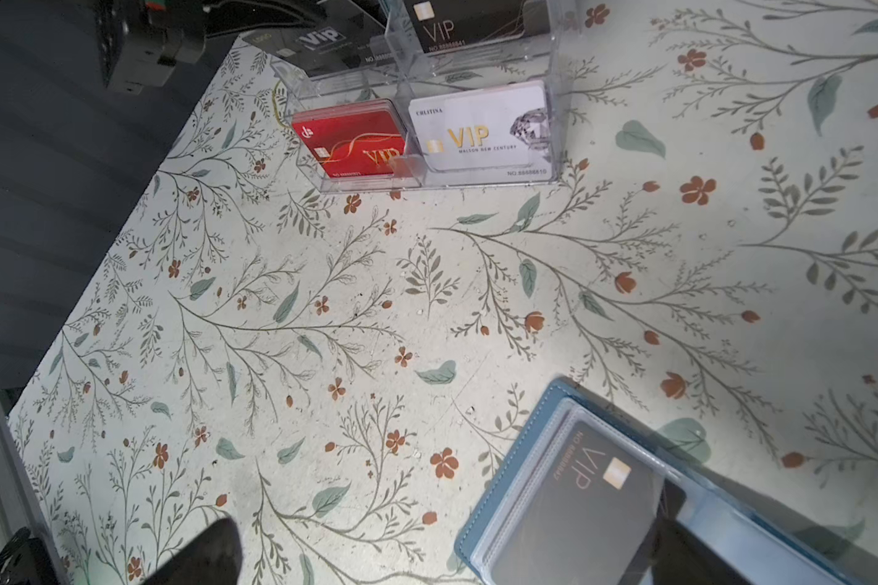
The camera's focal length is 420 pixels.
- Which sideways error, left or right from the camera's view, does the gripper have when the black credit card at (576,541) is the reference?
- Left
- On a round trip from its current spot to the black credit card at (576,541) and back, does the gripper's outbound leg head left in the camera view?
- No
